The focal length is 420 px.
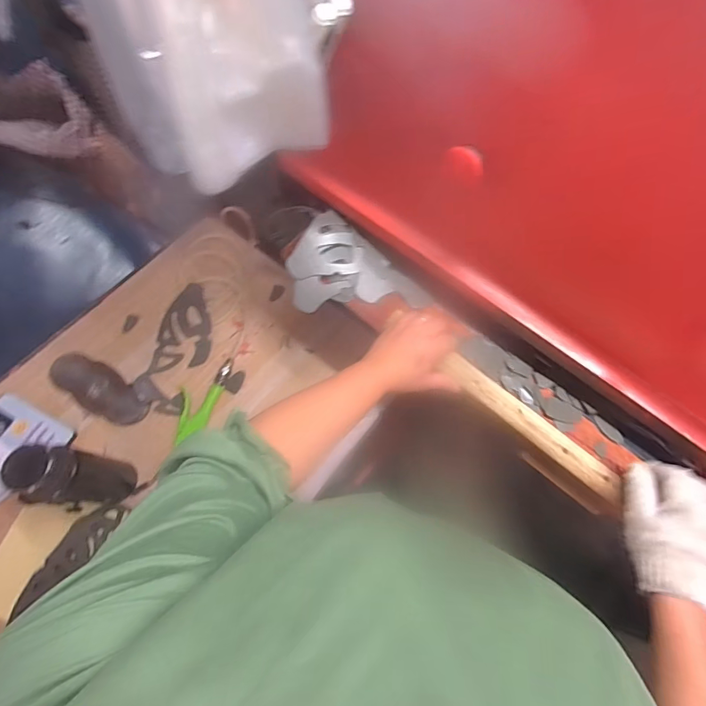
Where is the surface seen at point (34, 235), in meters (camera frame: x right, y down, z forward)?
(-0.886, -0.336, 1.226)

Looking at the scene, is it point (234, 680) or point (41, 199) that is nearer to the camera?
point (234, 680)

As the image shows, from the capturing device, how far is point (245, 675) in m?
0.20

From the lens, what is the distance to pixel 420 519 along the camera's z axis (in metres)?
0.35

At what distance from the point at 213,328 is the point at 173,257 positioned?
19.9 centimetres

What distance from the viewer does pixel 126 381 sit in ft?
2.75

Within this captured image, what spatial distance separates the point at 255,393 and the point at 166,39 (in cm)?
60.6

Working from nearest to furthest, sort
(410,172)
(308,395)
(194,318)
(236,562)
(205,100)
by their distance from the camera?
(236,562), (205,100), (308,395), (410,172), (194,318)

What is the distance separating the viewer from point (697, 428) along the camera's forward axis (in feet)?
1.52

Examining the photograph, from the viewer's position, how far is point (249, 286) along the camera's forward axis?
2.978ft

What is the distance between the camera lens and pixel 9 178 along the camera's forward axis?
53.03 inches

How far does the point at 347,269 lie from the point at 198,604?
46.8 centimetres

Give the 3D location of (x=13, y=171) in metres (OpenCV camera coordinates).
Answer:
(-1.046, -0.567, 1.349)

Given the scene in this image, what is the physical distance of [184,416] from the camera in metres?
0.80

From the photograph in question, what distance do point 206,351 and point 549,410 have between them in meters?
0.64

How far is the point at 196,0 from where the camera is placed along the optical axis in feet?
0.97

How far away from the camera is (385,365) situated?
0.51 metres

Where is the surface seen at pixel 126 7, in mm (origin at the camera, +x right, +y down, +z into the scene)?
(-146, -226, 274)

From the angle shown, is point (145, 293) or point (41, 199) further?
point (41, 199)

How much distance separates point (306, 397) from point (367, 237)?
0.905 feet

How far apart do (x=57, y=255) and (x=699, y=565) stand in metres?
1.42

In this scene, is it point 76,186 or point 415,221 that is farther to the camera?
point 76,186

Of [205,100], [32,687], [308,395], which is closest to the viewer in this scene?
[32,687]
